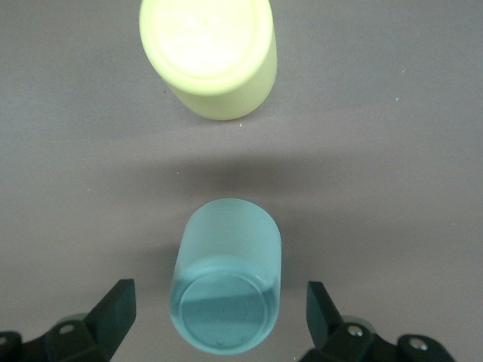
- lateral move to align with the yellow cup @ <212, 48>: left 0.2 cm
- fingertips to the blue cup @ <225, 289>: 2.3 cm
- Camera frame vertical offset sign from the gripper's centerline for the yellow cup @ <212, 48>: up
